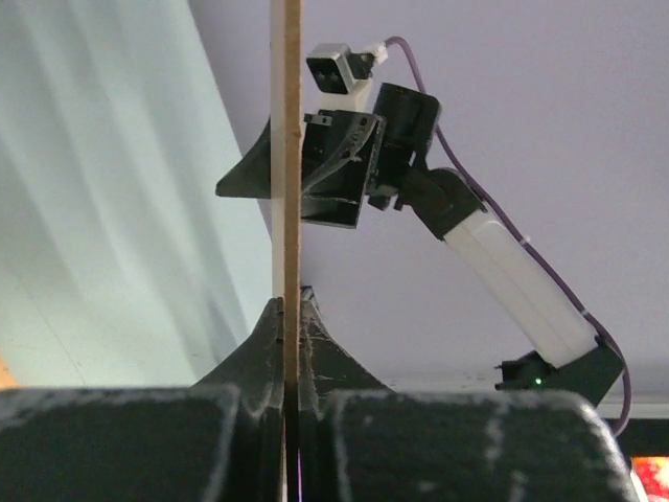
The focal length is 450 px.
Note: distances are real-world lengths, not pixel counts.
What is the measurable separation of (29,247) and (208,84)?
40.4 centimetres

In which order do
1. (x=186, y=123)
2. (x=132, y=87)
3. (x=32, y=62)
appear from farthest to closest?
(x=186, y=123)
(x=132, y=87)
(x=32, y=62)

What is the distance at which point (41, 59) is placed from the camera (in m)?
0.402

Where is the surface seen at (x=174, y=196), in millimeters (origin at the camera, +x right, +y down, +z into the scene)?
(-204, -69, 554)

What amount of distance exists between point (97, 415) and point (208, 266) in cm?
58.6

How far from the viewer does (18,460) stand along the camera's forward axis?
2.9cm

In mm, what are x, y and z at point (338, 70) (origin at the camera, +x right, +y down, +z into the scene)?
(2, -168, 419)

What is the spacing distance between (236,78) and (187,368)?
0.485 metres

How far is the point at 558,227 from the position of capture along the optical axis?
0.747 m

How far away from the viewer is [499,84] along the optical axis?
2.221ft

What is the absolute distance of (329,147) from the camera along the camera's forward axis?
1.394ft

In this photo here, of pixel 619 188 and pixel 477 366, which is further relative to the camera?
pixel 477 366

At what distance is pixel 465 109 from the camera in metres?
0.701

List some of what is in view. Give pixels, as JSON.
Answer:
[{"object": "board", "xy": [285, 157]}]

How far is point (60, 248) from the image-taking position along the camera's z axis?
39.0cm

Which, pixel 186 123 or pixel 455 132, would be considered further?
pixel 455 132

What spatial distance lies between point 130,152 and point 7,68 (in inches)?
5.64

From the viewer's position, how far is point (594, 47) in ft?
2.076
